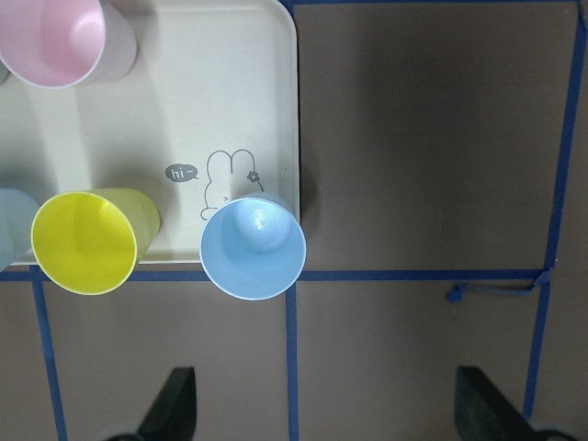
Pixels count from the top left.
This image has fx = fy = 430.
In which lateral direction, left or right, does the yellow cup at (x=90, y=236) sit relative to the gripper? Left.
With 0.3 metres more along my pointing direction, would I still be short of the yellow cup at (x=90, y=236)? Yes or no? No.
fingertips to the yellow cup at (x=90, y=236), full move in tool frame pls 0.185 metres left / 0.023 metres up / 0.196 metres forward.
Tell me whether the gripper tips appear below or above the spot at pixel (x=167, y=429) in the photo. Above.
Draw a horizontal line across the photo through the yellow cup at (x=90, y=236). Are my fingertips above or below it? Below.
